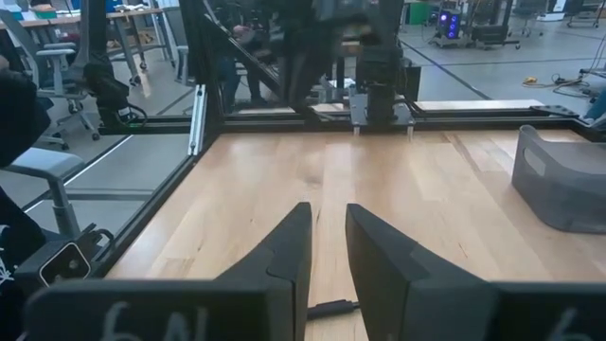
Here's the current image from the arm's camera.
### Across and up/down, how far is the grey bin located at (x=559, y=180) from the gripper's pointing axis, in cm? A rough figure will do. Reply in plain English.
The gripper should go 28 cm to the right and 8 cm down.

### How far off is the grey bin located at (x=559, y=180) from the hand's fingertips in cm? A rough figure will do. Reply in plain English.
The fingertips are 36 cm from the grey bin.

